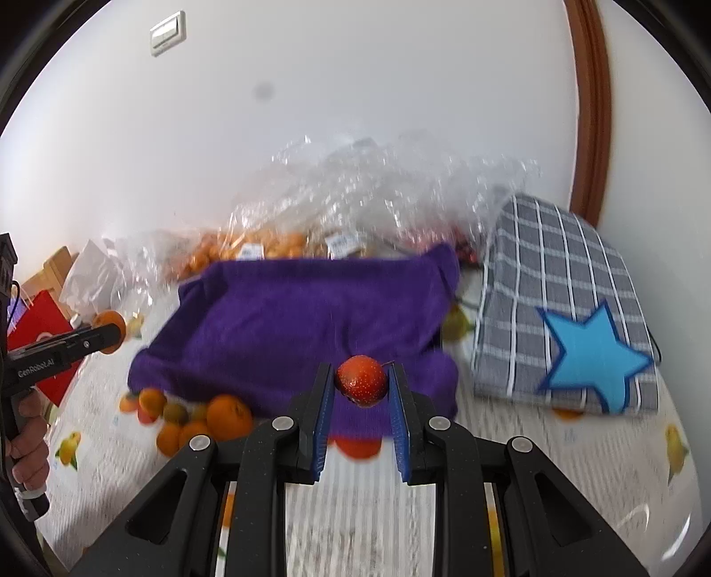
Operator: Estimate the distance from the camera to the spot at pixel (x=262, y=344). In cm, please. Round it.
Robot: 30 cm.
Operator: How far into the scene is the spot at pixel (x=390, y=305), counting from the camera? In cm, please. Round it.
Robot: 32 cm.
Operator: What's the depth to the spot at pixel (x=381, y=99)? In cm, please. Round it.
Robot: 36 cm.
